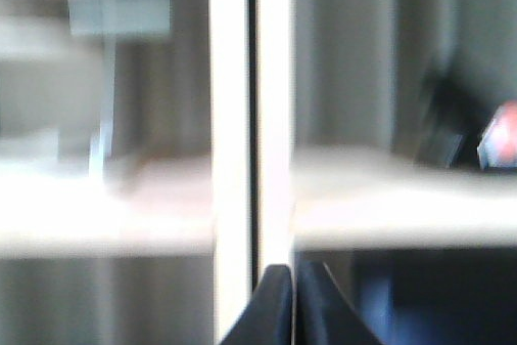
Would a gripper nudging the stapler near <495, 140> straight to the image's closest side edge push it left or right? right
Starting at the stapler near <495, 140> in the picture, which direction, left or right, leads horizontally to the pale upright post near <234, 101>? left
